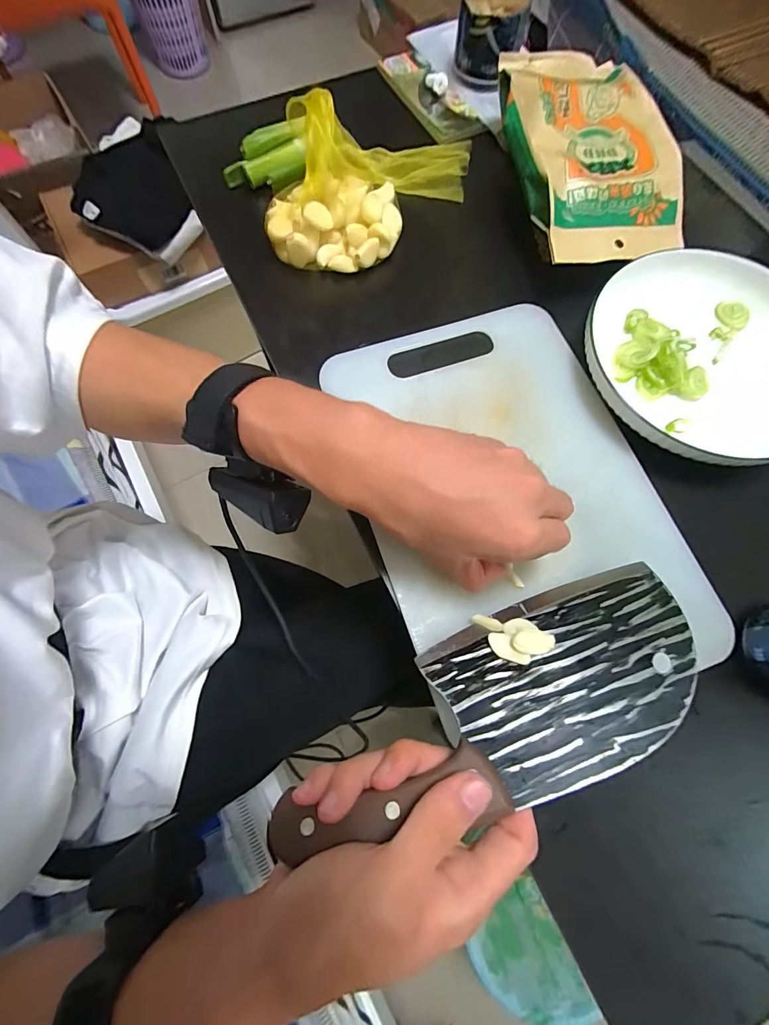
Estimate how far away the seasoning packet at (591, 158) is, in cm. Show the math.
Edges: (575, 51), (575, 265)
Actual span ≈ 18.0 cm
Span in the image = 265 - 51 = 214 px
Focal length ≈ 400 px
Depth = focal length × actual span / span in the image = 400 × 18.0 / 214 = 33.6 cm
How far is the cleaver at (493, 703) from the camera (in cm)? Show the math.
Edges: (269, 817), (693, 637)
Actual span ≈ 24.4 cm
Span in the image = √((693 - 269)² + (817 - 637)²) = 461 px
Depth = focal length × actual span / span in the image = 400 × 24.4 / 461 = 21.2 cm
